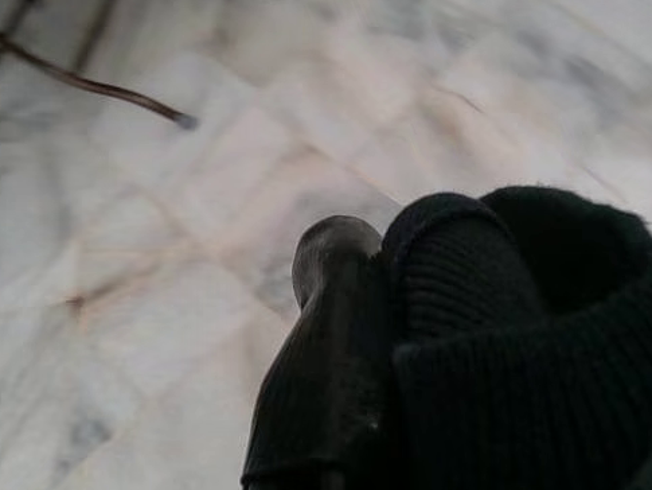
### delta depth pixel (207, 67) vs pixel (627, 197)?
A) 33.1 centimeters
B) 47.5 centimeters
C) 68.3 centimeters
A) 33.1 centimeters

### pixel (395, 168) vs pixel (480, 276), which is further away
A) pixel (480, 276)
B) pixel (395, 168)
B) pixel (395, 168)

### Give the depth of pixel (63, 205) relative to the camera.
A) 208.4 centimeters
B) 102.6 centimeters
B) 102.6 centimeters

### What's the depth to pixel (304, 100)?
A) 44.4 centimeters
B) 93.3 centimeters
B) 93.3 centimeters

### Tell me the distance from the camera to pixel (79, 485).
A) 78.8 centimeters
B) 117.2 centimeters
A) 78.8 centimeters

### Using depth, how far is pixel (207, 67) from pixel (63, 205)?
A) 76.4 centimeters
B) 36.9 centimeters
C) 109.9 centimeters
D) 53.1 centimeters
B) 36.9 centimeters

